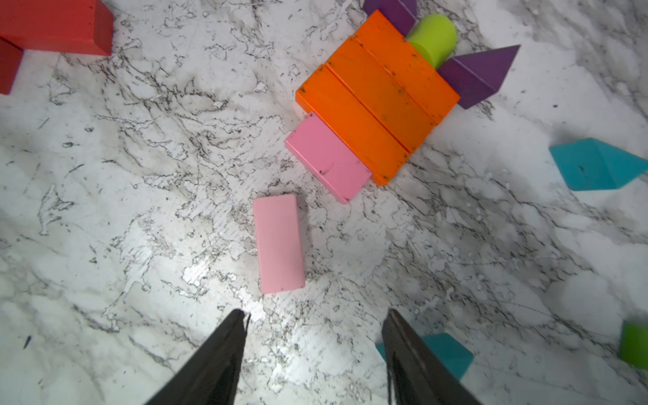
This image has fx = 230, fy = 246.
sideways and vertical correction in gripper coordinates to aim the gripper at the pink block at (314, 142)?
left: 0.4 centimeters / up: 4.9 centimeters
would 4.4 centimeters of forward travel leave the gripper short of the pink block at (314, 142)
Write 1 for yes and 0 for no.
1
